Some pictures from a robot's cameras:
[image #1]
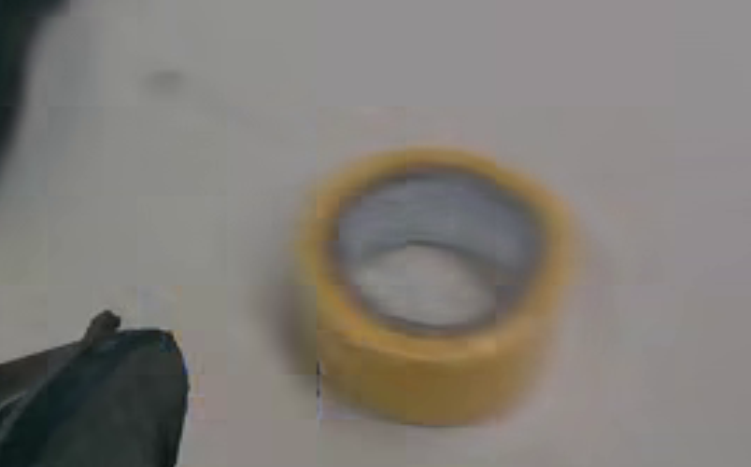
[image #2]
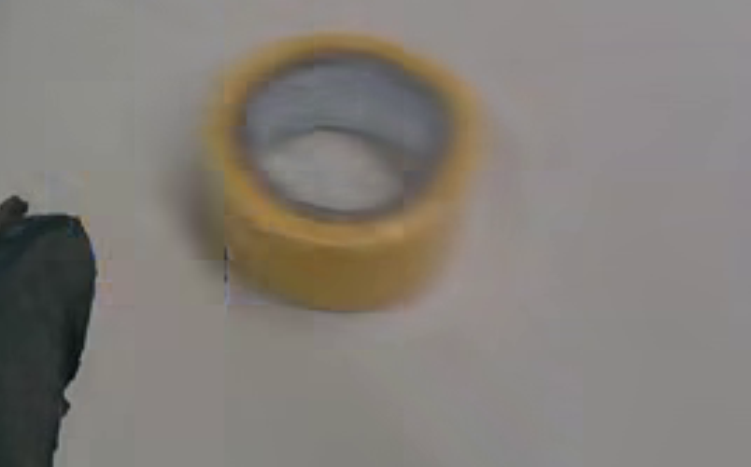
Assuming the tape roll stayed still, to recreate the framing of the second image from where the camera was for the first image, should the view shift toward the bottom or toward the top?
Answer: toward the bottom
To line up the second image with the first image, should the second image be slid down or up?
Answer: down
